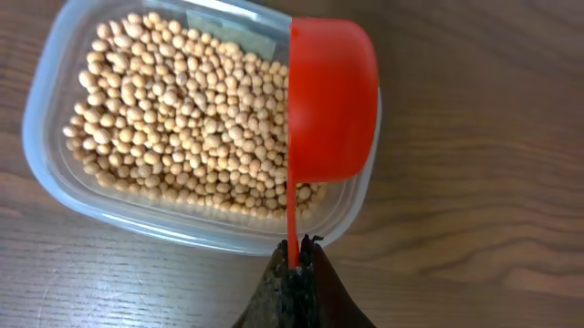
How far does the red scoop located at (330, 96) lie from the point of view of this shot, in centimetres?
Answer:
~9.3 centimetres
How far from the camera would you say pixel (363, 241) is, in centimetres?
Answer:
~22.9 centimetres
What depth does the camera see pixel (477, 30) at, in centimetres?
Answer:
~25.4 centimetres
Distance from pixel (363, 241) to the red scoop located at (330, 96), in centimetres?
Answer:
~16.5 centimetres
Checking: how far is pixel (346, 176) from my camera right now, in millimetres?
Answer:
~105 millimetres
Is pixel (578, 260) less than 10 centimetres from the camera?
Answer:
no
